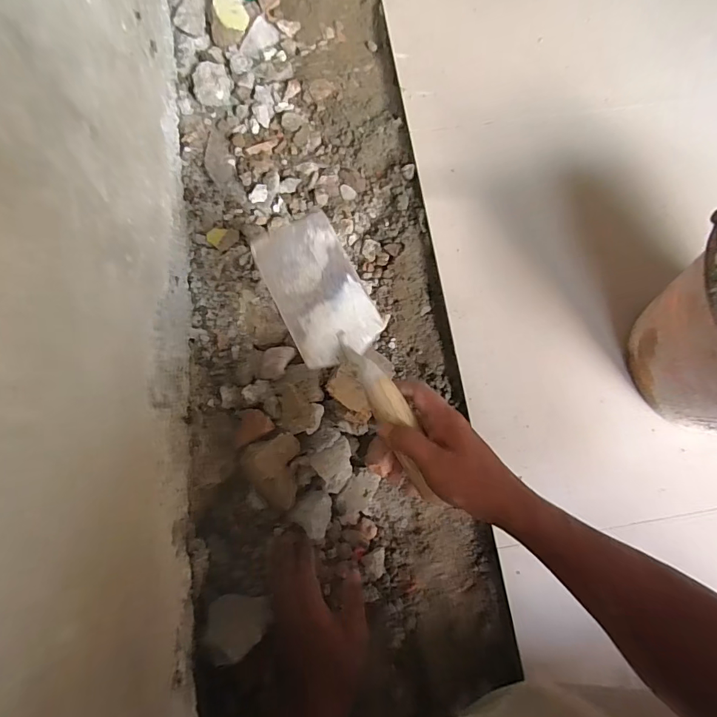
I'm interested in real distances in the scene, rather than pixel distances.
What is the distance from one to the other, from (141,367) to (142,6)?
47.4cm

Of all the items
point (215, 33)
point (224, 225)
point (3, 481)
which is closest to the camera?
point (3, 481)

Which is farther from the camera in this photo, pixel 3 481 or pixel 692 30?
pixel 692 30

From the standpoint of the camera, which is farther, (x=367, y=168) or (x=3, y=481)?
(x=367, y=168)

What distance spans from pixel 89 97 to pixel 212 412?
34.1 centimetres

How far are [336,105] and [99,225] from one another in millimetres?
460

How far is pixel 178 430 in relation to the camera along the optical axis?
455 mm

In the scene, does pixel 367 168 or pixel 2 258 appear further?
pixel 367 168

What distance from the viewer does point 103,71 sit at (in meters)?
0.396

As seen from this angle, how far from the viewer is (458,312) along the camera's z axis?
577mm

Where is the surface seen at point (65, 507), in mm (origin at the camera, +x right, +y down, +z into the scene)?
(-181, 92, 261)

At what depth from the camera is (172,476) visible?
421mm

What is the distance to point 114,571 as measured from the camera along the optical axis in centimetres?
30.2

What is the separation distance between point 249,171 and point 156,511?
1.593 feet

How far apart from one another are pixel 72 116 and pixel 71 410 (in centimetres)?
23.3

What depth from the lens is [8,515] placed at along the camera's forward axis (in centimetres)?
21.5

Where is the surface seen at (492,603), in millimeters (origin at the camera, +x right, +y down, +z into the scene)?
(165, 302, 521)

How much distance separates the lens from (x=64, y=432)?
0.887ft

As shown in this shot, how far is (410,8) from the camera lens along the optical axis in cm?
68.5

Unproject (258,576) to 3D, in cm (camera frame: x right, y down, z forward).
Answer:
(-12.1, 26.2, 50.8)

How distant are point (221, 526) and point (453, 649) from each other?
0.318 meters

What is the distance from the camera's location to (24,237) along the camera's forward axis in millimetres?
253

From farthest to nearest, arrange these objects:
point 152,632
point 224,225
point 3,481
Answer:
point 224,225 → point 152,632 → point 3,481
